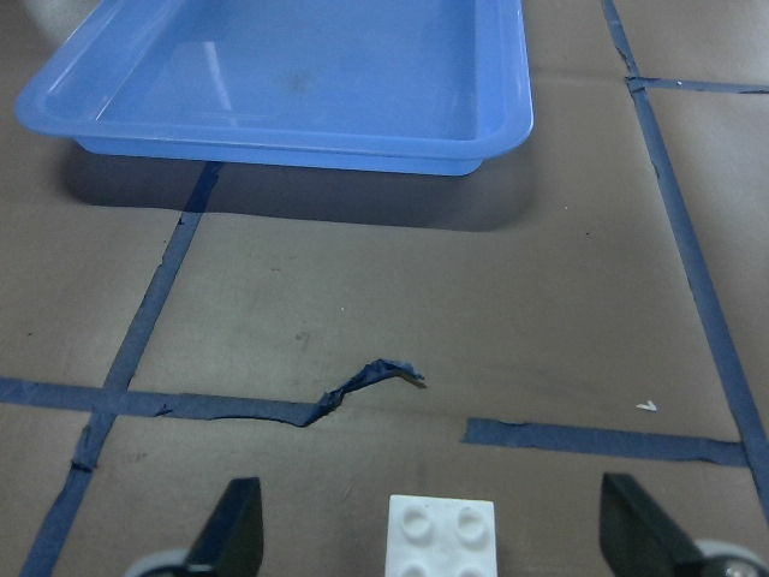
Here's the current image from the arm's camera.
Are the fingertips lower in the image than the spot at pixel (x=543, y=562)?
Nope
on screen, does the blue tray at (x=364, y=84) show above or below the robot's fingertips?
Above
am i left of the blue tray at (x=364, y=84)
Nope
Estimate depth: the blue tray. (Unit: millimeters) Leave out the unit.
344
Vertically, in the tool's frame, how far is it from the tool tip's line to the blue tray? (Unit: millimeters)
up 162
